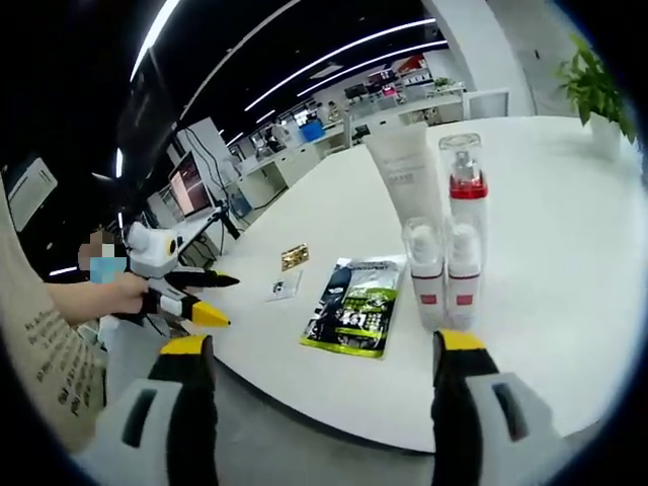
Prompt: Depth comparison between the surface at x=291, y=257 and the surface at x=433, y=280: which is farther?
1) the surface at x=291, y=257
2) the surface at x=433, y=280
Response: 1) the surface at x=291, y=257

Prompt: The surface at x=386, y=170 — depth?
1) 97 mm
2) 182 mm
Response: 2) 182 mm

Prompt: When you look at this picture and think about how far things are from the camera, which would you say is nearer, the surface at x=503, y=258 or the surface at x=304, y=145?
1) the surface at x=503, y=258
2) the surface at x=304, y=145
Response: 1) the surface at x=503, y=258

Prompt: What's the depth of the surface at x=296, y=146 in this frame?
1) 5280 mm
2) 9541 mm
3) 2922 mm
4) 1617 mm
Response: 3) 2922 mm

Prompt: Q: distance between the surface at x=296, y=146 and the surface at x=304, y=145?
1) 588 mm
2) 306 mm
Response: 2) 306 mm

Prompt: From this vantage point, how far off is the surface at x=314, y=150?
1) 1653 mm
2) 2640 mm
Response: 2) 2640 mm

